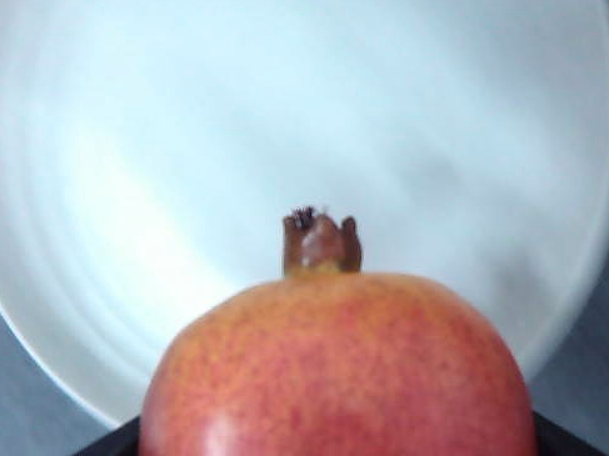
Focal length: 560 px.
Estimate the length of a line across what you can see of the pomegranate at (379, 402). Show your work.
Physical size ~ 6.7 cm
Edge pixels: (145, 402), (528, 402)
Apparent size = 528 - 145 = 383 px
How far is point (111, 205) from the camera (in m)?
0.194
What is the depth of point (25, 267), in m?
0.182
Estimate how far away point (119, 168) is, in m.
0.193
